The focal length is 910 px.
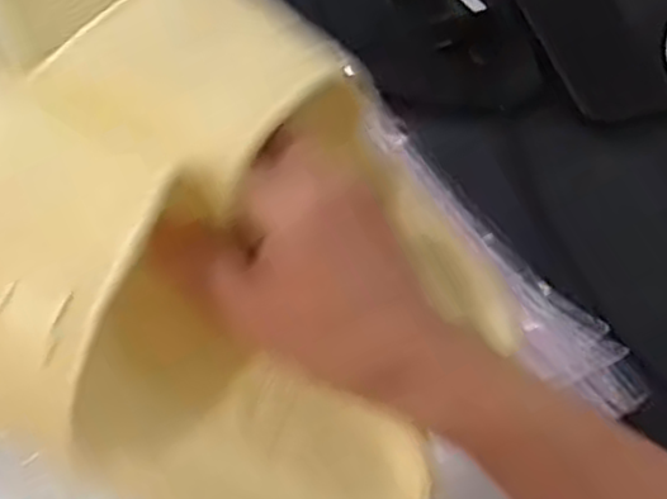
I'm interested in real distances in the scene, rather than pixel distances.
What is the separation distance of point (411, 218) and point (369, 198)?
0.253 feet

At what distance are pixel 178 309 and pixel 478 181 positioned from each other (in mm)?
294

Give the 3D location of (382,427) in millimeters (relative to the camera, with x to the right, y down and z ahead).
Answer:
(18, 66, 338)

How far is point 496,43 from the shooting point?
0.630 meters

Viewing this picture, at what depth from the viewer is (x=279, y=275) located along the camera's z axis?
1.062 ft

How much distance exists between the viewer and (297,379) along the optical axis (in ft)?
1.080

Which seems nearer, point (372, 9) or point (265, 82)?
point (265, 82)

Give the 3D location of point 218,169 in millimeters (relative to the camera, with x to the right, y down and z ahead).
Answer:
(-40, -28, 317)

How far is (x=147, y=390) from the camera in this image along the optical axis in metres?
0.310

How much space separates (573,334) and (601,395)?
0.110ft

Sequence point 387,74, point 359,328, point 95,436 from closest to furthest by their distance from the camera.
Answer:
point 95,436
point 359,328
point 387,74

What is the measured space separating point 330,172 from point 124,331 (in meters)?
0.093

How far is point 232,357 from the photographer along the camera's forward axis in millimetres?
323

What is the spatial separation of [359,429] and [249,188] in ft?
0.321

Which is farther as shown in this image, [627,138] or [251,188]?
[627,138]

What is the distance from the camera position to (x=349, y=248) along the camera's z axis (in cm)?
32.8

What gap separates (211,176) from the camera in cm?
31.5

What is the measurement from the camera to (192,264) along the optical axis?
315 millimetres

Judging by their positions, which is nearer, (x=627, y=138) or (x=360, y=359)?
(x=360, y=359)

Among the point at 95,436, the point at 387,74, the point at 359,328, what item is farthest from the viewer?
the point at 387,74

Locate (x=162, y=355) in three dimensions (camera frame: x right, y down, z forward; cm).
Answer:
(-5.9, 3.7, 31.3)

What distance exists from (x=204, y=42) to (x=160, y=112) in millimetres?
39

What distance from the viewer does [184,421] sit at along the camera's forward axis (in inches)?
12.44
